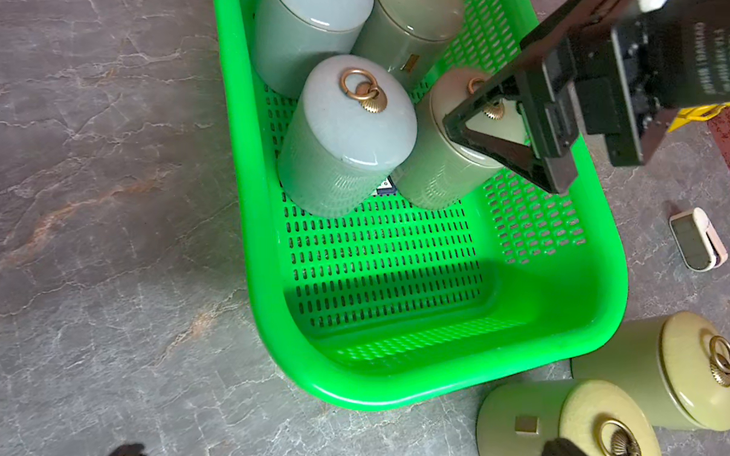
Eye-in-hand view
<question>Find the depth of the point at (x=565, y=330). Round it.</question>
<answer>about 11 inches</answer>
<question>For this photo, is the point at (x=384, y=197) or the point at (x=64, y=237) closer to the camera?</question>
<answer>the point at (x=64, y=237)</answer>
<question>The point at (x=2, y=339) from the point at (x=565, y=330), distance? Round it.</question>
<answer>about 13 inches</answer>
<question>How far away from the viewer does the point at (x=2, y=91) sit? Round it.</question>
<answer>about 10 inches</answer>
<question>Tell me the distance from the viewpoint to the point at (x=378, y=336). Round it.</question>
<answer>about 12 inches</answer>
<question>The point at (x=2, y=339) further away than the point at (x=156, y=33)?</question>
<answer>no</answer>
